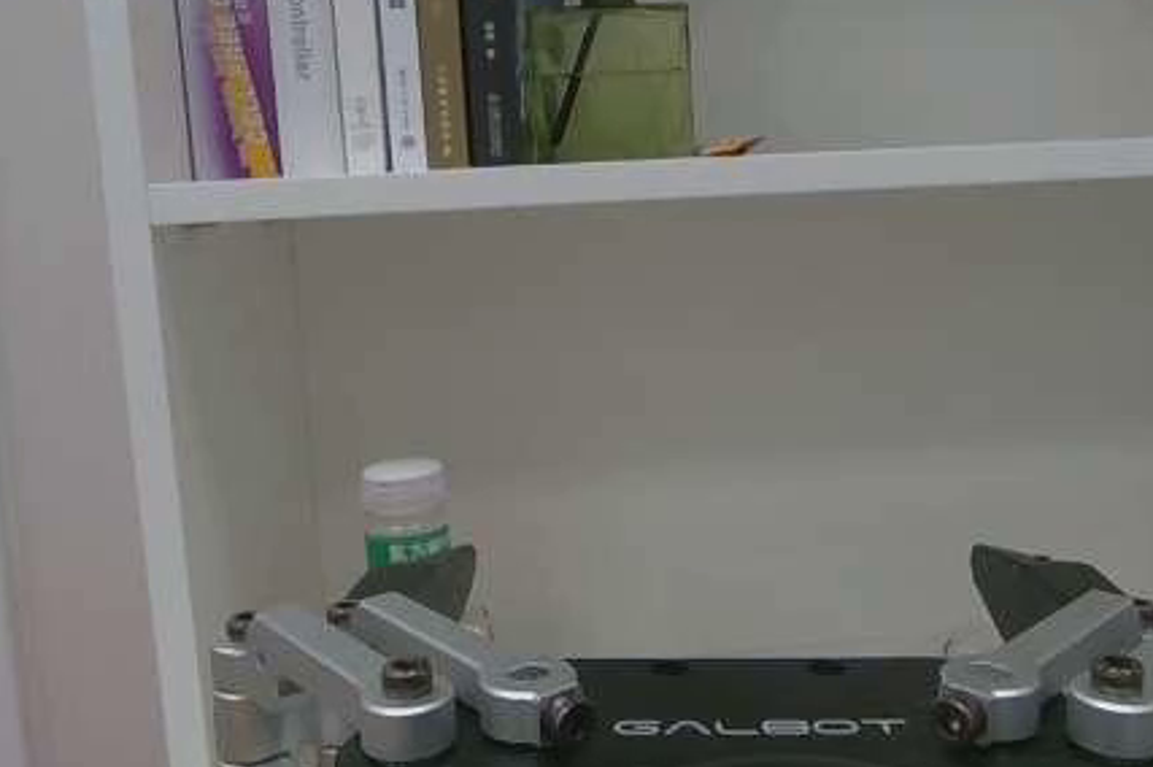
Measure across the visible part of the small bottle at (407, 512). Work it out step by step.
Physical span ≈ 3.7 cm
Edges: (369, 516), (444, 509)
Span in pixels = √((444 - 369)² + (516 - 509)²) = 75 px
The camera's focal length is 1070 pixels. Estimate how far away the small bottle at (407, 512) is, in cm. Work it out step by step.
Distance = focal length · physical span / span in pixels = 1070 · 3.7 / 75 = 52.8 cm
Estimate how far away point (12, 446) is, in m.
0.717
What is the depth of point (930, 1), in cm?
73.1
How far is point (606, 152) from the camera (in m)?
0.595
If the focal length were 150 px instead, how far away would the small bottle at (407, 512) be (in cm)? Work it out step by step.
Distance = focal length · physical span / span in pixels = 150 · 3.7 / 75 = 7.4 cm
